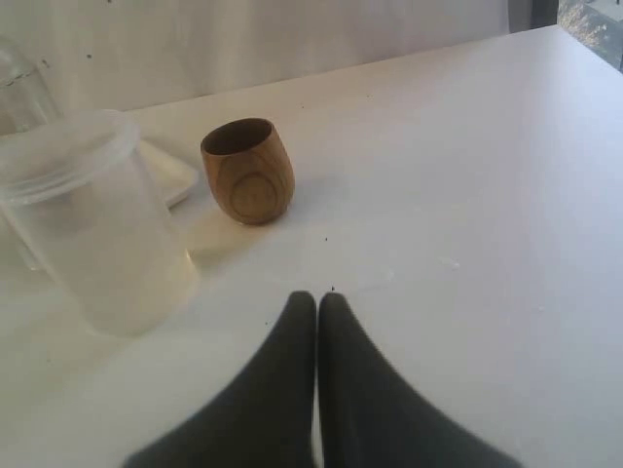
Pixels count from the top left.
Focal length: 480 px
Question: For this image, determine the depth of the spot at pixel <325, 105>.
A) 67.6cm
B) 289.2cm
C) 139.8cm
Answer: A

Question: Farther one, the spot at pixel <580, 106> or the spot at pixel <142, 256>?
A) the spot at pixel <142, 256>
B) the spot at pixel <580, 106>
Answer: B

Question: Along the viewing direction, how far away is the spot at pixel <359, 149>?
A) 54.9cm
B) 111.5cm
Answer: A

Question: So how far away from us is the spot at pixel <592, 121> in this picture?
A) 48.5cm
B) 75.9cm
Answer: A

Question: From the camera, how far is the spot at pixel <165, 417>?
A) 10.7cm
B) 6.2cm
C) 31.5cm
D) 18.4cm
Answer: C

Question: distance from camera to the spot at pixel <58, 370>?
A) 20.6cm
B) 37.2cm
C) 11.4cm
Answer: B

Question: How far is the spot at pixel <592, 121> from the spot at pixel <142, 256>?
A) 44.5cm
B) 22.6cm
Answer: A

